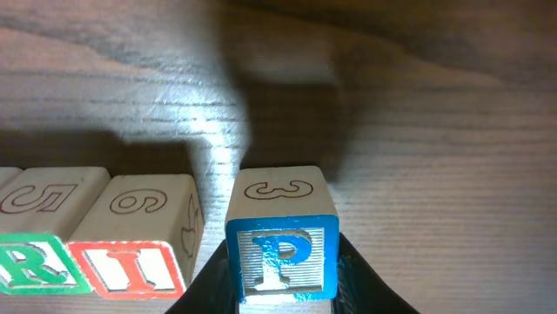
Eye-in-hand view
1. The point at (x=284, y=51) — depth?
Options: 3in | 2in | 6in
3in
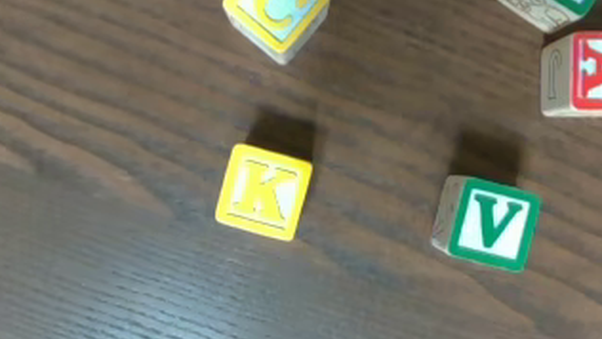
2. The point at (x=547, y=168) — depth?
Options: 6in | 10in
10in
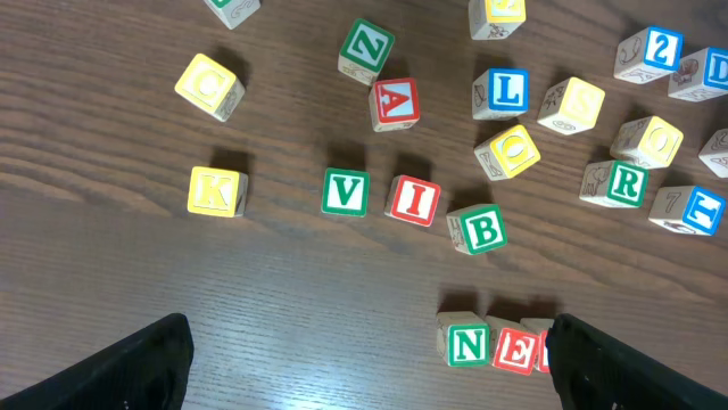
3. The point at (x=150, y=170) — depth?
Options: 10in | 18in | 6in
10in
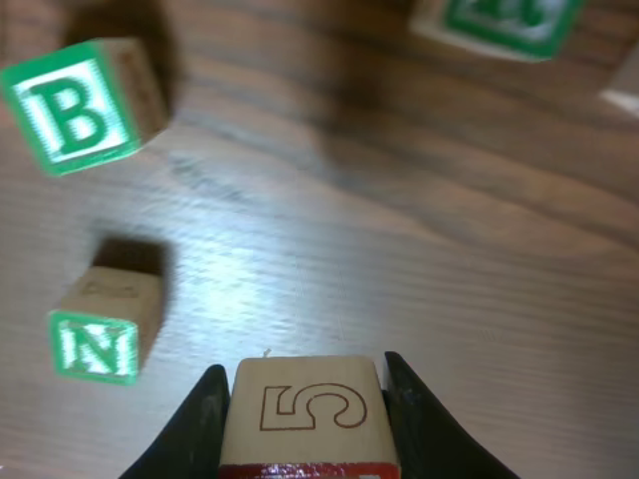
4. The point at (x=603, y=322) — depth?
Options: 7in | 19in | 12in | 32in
7in
